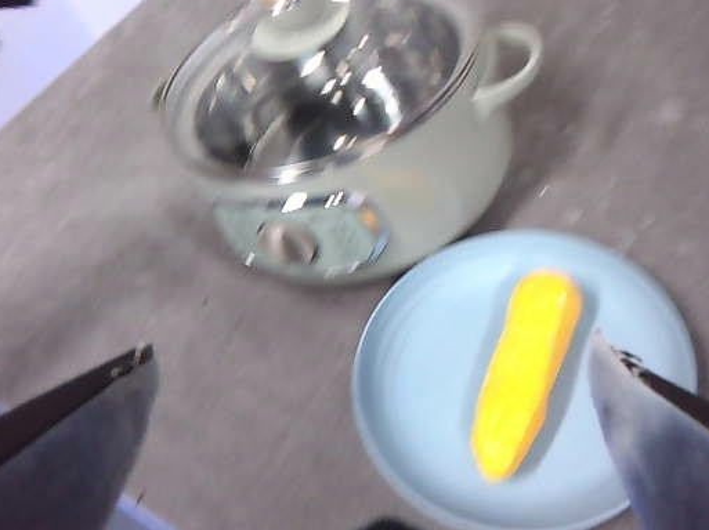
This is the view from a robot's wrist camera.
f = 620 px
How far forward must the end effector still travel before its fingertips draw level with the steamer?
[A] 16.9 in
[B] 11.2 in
[A] 16.9 in
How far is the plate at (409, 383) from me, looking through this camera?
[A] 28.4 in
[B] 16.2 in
[B] 16.2 in
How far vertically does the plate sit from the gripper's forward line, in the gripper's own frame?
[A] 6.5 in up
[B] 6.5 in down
[B] 6.5 in down
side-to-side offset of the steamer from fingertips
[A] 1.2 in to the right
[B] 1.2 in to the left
[B] 1.2 in to the left
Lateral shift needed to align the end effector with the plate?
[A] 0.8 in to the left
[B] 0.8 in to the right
[B] 0.8 in to the right
